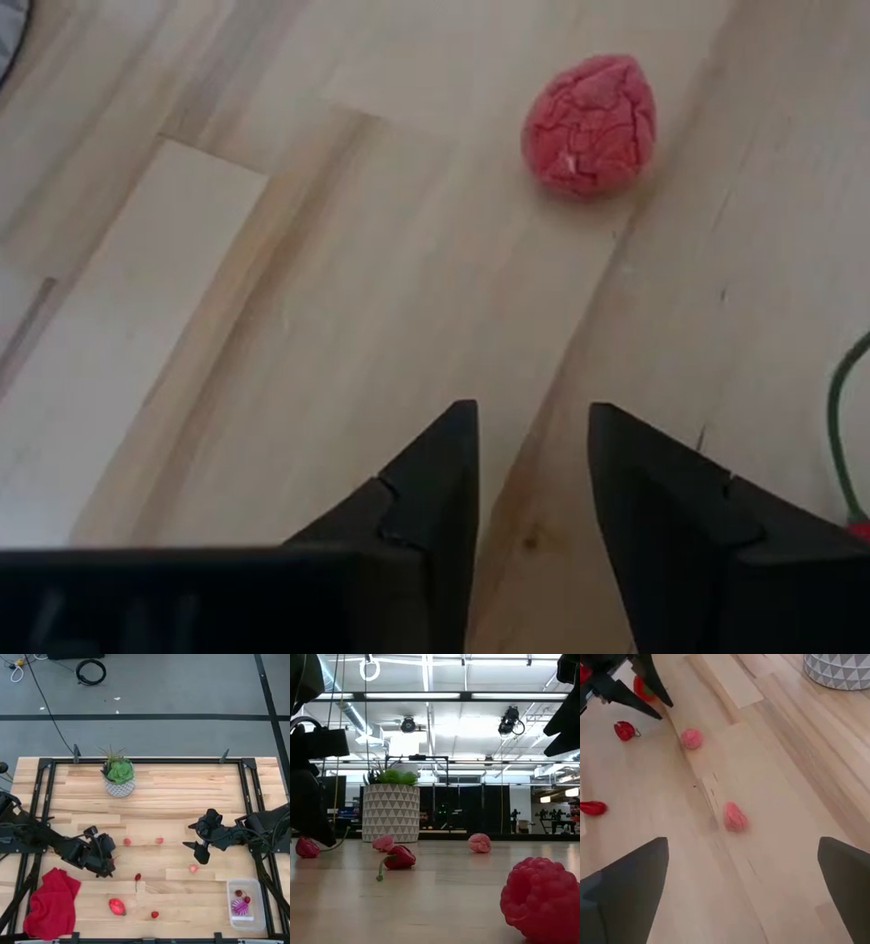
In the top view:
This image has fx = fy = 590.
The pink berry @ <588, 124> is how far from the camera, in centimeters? 12.0cm.
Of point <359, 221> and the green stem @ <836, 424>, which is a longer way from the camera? Point <359, 221>.
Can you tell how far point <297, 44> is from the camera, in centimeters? 17.6cm.
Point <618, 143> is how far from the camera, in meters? 0.118m.
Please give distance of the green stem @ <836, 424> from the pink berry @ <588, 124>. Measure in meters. 0.077m.
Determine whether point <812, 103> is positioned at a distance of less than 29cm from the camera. Yep.
